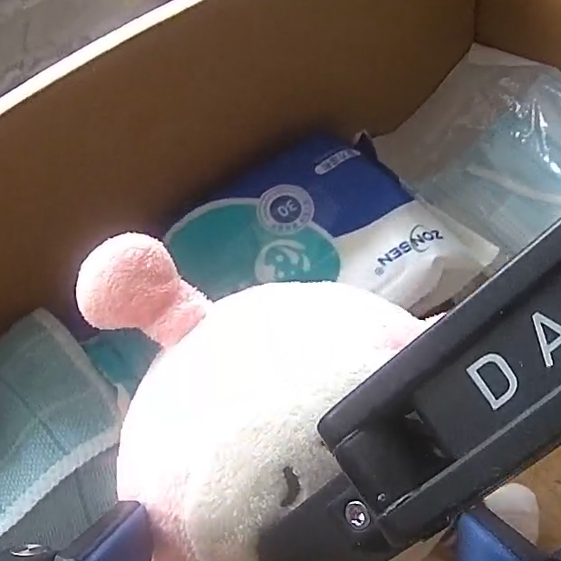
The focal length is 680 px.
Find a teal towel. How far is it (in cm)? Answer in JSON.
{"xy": [24, 430], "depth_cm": 19.3}
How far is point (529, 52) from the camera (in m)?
0.258
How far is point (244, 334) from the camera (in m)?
0.151
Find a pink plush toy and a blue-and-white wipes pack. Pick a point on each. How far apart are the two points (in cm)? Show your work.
Pink plush toy: pixel (220, 447), depth ~ 13.9 cm
Blue-and-white wipes pack: pixel (321, 213), depth ~ 23.2 cm
Gap across the image ~ 7.2 cm
Depth gap = 23.2 - 13.9 = 9.3 cm
Distance = sqrt(gap across the image**2 + depth gap**2) = sqrt(7.2**2 + 9.3**2) = 11.8 cm
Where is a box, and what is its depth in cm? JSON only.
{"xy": [346, 29], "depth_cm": 23.5}
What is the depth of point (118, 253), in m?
0.151
